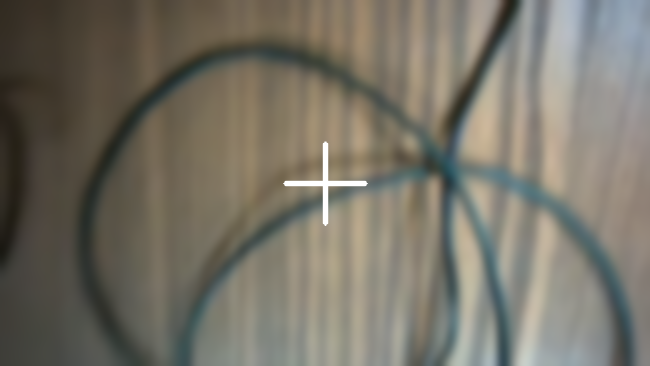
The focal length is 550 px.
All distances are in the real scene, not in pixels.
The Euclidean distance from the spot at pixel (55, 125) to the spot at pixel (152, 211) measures 43 millimetres.
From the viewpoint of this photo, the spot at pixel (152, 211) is 198 millimetres away.
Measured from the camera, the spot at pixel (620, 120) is 192 millimetres away.
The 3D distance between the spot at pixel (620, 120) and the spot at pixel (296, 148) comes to 114 millimetres.
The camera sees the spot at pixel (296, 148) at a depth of 194 millimetres.
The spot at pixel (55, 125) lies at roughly 192 millimetres from the camera.
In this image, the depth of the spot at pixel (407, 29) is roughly 186 millimetres.
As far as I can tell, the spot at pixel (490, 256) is 201 millimetres from the camera.
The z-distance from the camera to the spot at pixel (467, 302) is 205 millimetres.
